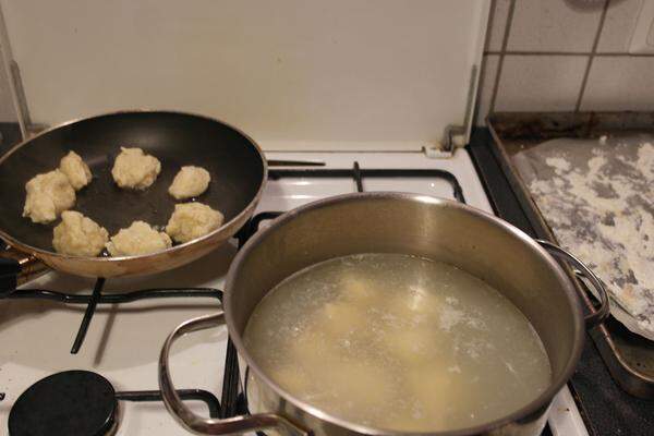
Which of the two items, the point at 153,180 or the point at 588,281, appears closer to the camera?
the point at 588,281

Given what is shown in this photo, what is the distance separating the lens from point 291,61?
905 millimetres

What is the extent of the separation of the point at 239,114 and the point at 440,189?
1.12 feet

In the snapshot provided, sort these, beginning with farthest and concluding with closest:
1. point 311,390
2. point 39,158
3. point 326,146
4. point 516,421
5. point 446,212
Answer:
point 326,146 → point 39,158 → point 446,212 → point 311,390 → point 516,421

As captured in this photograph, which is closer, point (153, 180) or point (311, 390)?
point (311, 390)

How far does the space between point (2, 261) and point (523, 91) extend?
0.79 meters

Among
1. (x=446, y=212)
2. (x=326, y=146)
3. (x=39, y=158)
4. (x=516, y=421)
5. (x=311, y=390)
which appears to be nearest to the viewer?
(x=516, y=421)

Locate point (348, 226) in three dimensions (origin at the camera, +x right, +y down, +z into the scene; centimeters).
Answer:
(2, 1, 68)

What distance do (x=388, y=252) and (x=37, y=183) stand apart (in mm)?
454

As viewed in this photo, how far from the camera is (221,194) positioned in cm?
84

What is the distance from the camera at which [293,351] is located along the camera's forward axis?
597mm

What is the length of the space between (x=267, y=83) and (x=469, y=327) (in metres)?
0.50

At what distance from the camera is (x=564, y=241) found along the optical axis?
2.59ft

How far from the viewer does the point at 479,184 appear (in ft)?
2.92

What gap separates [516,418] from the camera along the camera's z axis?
0.42 metres

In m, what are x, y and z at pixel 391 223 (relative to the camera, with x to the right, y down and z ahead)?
(0.07, 0.01, 0.69)

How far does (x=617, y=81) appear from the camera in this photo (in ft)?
3.19

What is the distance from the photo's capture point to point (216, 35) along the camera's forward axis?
877mm

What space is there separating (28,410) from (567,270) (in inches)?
22.4

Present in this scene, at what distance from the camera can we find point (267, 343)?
0.60 m

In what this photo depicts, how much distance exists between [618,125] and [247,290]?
0.73 m

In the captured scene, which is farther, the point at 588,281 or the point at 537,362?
the point at 588,281

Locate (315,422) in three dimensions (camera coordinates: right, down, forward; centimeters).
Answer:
(-1, 15, 42)
